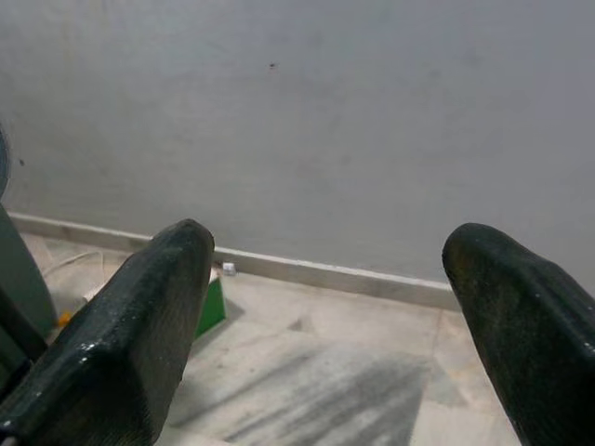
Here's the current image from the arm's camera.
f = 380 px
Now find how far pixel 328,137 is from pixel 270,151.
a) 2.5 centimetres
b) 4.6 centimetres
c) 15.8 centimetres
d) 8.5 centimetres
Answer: c
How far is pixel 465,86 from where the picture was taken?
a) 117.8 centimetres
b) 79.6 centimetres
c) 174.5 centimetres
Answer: b
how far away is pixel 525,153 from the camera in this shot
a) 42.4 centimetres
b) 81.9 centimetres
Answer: b
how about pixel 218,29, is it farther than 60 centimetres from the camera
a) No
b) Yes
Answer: b
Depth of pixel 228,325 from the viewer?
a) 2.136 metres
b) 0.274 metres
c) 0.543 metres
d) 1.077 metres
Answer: d
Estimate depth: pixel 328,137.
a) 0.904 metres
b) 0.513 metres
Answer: a
